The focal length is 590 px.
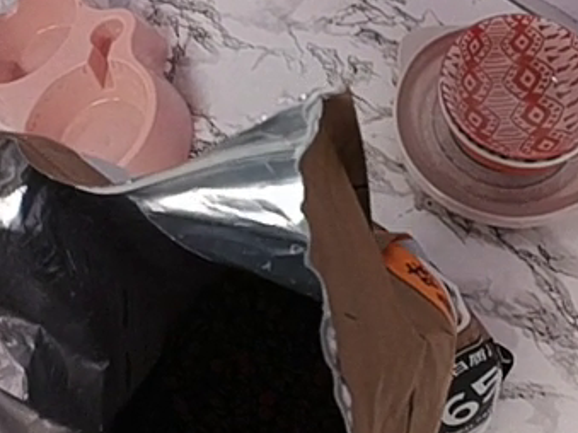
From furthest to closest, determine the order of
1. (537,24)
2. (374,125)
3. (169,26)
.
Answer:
(169,26)
(374,125)
(537,24)

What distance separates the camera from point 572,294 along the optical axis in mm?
392

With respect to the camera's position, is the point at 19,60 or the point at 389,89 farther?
the point at 19,60

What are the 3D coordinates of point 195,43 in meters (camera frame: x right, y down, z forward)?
(-0.093, -0.166, 0.548)

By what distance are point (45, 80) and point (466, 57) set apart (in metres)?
0.366

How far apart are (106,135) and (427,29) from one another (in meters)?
0.296

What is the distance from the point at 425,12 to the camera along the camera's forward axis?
1.684ft

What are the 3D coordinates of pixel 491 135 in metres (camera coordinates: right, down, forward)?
(0.148, -0.060, 0.410)

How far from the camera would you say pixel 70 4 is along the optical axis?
21.56 inches

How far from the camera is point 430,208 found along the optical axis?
43.9 cm

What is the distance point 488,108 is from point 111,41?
1.150ft

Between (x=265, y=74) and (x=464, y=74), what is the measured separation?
0.604 feet

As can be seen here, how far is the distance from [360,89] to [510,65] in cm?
13.1

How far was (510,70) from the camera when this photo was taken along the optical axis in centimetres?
42.0

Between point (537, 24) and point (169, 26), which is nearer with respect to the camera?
point (537, 24)

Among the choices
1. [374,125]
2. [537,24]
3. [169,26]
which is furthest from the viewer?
[169,26]

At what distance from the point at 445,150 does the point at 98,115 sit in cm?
31.3

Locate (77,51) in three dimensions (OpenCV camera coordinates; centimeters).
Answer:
(-19.7, -14.9, 50.6)

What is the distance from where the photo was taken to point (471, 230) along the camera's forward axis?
0.426m

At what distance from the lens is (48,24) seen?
58.5cm

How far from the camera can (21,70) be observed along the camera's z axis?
0.583m

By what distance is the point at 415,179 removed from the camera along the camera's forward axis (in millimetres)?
433
